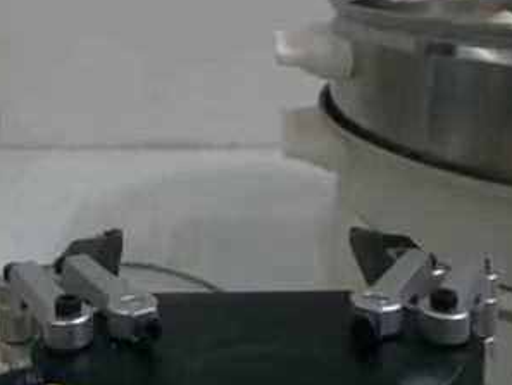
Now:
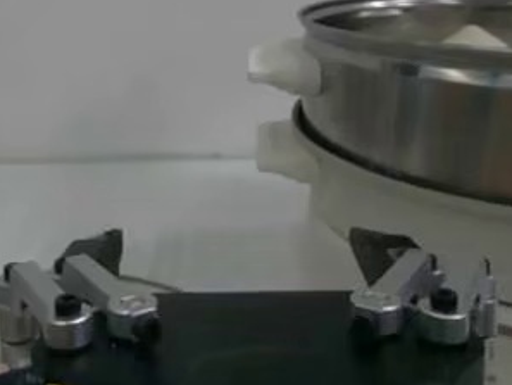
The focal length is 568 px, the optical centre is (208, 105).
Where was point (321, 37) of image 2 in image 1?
[352, 17]
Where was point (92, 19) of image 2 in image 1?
[110, 4]
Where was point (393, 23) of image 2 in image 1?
[425, 8]
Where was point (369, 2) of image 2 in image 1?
out of view
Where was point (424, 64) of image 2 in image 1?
[462, 44]
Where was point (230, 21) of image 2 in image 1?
[250, 8]
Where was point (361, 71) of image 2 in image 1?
[397, 53]
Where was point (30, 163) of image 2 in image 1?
[45, 149]
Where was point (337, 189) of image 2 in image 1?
[367, 176]
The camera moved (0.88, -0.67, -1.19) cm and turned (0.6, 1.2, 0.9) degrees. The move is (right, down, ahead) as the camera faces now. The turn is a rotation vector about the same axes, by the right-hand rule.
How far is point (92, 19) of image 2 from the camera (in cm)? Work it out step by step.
In image 1: (110, 4)
Lens distortion: small
Without the rotation = (110, 4) rotated by (-0.6, -1.2, -0.9) degrees = (96, 11)
Disparity in y = 11 - 19 = -8 px, too small to triangulate
Estimated depth ≈ 68.8 cm
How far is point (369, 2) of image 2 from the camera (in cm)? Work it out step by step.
In image 1: out of view, so can't triangulate
Estimated depth ≈ 46.7 cm
